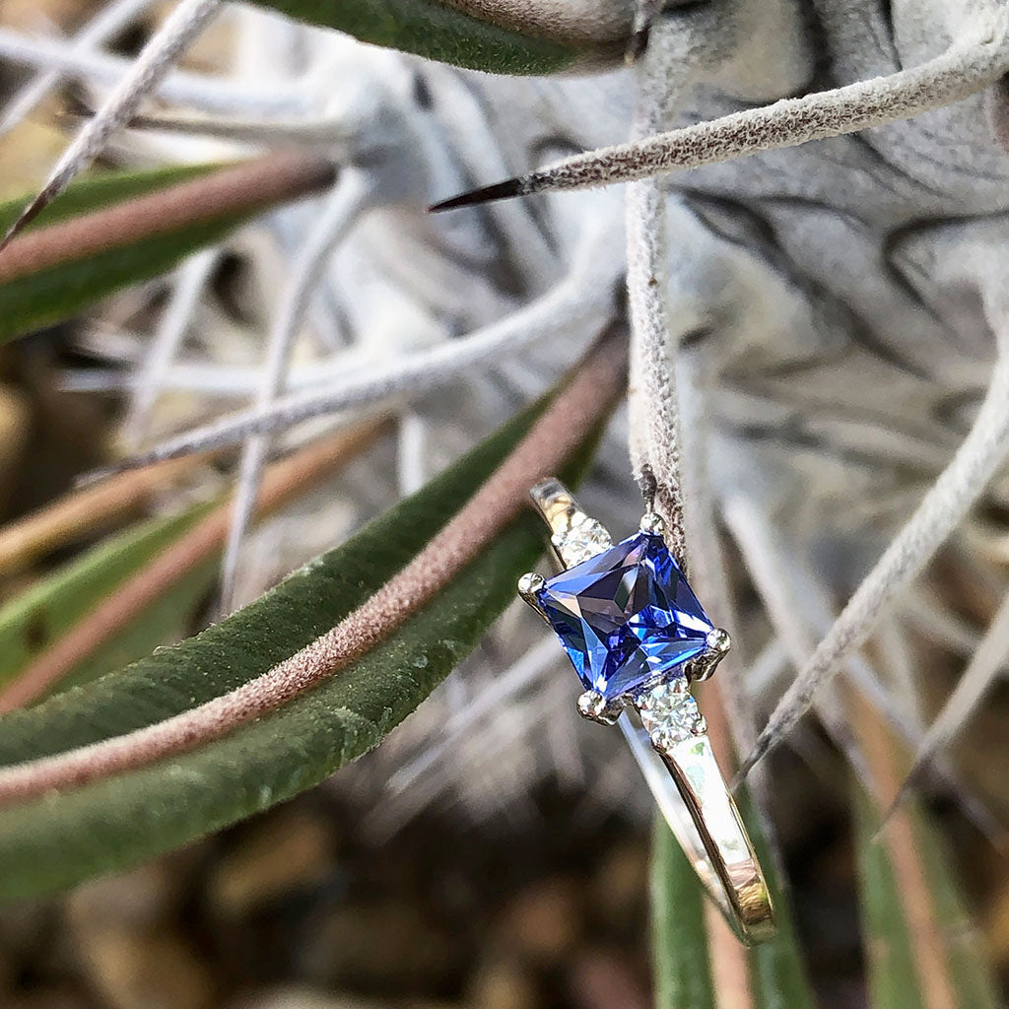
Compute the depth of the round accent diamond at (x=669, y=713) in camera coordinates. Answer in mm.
It's roughly 61 mm from the lens.
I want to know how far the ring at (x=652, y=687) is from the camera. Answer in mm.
About 62 mm.
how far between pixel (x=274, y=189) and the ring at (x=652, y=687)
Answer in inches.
Roughly 1.4 in.
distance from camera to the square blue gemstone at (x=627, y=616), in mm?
About 61 mm.
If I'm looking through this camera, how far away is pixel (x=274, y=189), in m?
Estimated at 0.083 m.
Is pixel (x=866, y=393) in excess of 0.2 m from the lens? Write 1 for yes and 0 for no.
0
